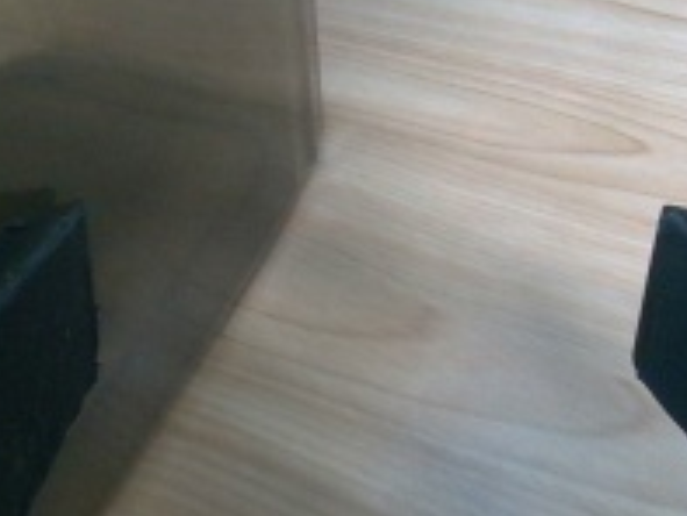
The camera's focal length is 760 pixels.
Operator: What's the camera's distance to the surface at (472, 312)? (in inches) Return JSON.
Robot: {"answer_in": 6.2}
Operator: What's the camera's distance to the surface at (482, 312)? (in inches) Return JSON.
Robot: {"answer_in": 6.2}
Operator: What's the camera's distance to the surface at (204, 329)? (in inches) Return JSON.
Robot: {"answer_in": 6.4}
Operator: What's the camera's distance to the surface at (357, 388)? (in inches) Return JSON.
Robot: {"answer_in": 5.9}
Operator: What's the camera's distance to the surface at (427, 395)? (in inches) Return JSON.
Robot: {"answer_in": 5.8}
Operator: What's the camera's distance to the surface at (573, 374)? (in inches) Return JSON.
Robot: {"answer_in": 5.8}
